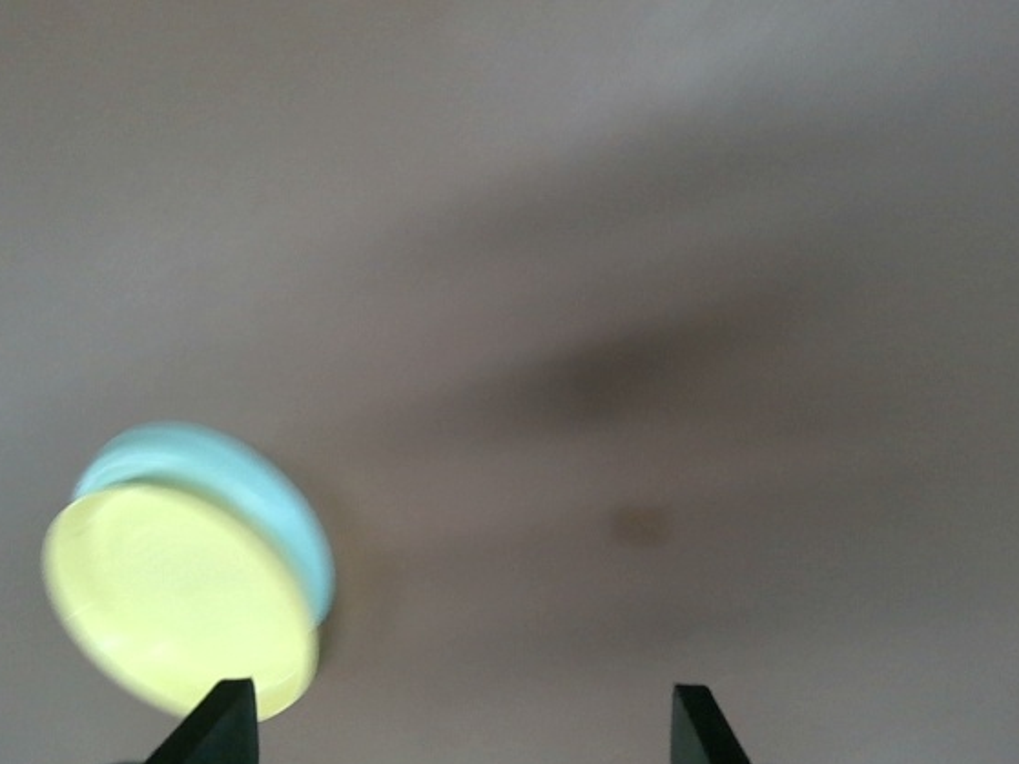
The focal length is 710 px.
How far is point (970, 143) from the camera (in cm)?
27.3
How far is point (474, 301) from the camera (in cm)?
34.9
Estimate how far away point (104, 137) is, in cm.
35.9
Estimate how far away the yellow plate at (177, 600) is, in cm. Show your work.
Physical size ≈ 18.0 cm
Edges: (78, 500), (284, 707)
Size in the image = √((284 − 78)² + (707 − 500)²) = 292 px
Depth = focal length × physical size / size in the image = 710 × 18.0 / 292 = 43.8 cm
